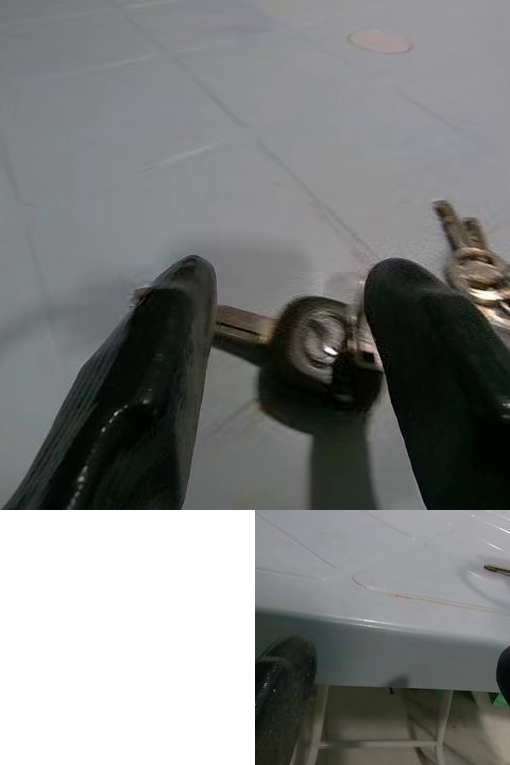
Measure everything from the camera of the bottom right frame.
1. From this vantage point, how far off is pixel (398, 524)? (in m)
about 0.265 m
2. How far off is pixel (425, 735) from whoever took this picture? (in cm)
about 95.6 cm
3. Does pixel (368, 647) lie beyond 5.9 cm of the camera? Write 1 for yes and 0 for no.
1
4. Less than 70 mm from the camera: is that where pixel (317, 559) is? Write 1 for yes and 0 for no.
0
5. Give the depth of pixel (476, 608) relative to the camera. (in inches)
about 6.8 in
